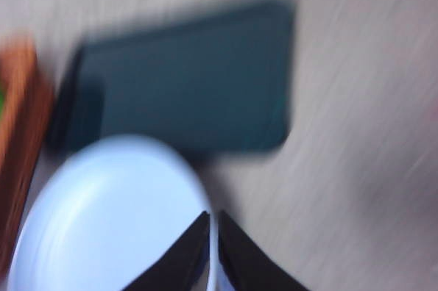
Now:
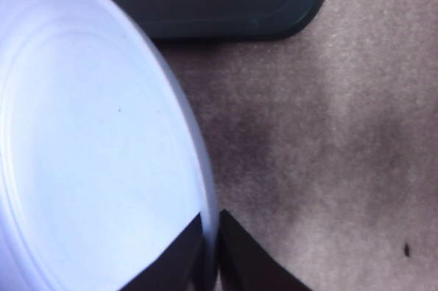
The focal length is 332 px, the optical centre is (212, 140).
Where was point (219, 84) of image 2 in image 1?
[221, 190]
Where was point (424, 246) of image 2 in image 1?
out of view
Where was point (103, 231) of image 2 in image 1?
out of view
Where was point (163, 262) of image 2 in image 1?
on the gripper
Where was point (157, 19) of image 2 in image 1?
[177, 144]
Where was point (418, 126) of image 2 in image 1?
[357, 217]
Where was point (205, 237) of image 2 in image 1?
on the gripper
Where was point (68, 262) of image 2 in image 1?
out of view
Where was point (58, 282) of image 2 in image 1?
out of view
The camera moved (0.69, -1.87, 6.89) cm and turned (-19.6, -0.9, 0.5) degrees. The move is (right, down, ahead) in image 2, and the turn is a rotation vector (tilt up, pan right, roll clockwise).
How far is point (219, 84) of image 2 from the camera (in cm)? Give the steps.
In image 1: (221, 190)
Lens distortion: small
With the camera's turn undone = (221, 190) rotated by (19.6, 0.9, -0.5) degrees = (226, 75)
Disparity in y = 75 - 84 = -9 px, too small to triangulate
Depth ~ 18.6 cm
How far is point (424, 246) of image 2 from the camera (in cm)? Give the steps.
In image 1: out of view, so can't triangulate
Depth ~ 13.8 cm
